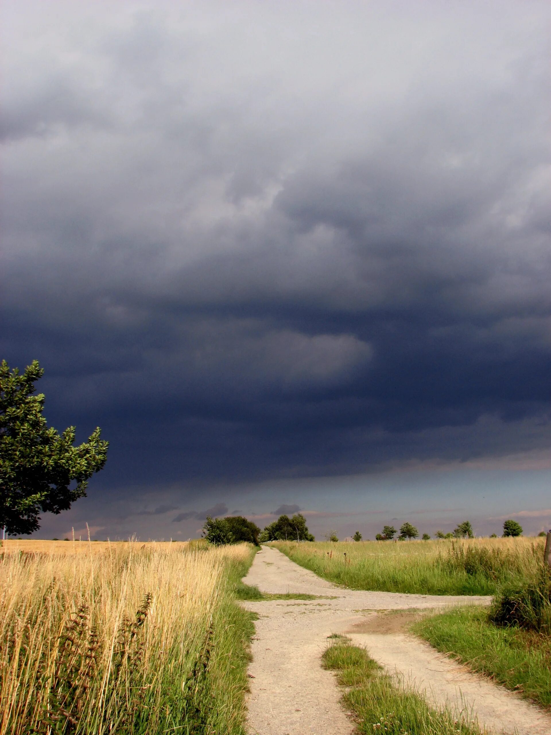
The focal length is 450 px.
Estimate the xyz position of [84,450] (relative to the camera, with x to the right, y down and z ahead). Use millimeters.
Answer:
(-9662, 4224, 22609)

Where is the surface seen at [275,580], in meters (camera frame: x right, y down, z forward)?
(-0.01, 10.94, 22.88)

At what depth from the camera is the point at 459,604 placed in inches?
474

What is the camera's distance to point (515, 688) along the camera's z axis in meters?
5.96

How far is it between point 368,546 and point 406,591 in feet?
89.9

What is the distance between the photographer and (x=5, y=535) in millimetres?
10008

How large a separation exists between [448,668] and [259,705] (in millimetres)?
3084

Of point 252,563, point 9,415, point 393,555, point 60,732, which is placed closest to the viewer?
point 60,732

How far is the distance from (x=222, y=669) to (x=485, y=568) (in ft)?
47.2

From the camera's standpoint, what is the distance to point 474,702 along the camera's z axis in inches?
219

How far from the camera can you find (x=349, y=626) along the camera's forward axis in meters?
10.6

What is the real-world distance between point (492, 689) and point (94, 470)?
20828 mm

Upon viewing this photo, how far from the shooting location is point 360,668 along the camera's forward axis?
688 centimetres

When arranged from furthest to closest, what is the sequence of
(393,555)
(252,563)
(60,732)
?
(252,563) > (393,555) > (60,732)

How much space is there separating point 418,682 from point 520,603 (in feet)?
10.9

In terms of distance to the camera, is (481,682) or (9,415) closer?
(481,682)

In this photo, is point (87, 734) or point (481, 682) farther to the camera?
point (481, 682)

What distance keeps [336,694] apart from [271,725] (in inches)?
46.4

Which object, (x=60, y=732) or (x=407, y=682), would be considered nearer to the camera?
(x=60, y=732)

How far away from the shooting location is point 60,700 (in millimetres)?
3471

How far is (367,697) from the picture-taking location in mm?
5574

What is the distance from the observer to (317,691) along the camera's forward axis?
21.0 ft

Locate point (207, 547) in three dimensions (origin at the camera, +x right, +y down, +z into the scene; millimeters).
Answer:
(-5462, 14507, 36062)
